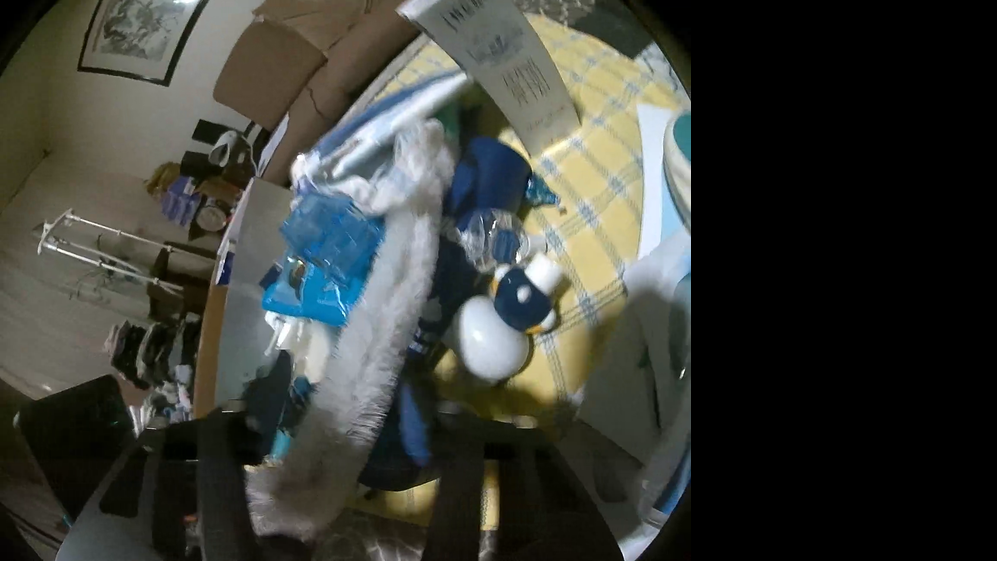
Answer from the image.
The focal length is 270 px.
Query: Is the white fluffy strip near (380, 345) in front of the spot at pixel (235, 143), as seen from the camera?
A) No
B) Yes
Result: B) Yes
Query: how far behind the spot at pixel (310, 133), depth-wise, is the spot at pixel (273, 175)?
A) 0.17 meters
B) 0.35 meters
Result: A) 0.17 meters
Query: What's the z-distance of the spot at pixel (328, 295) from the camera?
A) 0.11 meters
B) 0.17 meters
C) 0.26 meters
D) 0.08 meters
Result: B) 0.17 meters
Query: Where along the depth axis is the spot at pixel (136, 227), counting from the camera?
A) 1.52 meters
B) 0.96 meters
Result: A) 1.52 meters
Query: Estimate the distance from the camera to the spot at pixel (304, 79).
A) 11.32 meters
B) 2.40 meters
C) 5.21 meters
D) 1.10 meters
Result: D) 1.10 meters
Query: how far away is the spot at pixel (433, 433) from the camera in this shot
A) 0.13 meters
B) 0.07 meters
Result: B) 0.07 meters
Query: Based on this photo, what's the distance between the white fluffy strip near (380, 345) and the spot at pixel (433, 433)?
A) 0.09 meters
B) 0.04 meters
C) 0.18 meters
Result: B) 0.04 meters
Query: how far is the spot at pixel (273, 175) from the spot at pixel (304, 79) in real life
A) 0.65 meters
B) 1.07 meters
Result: A) 0.65 meters
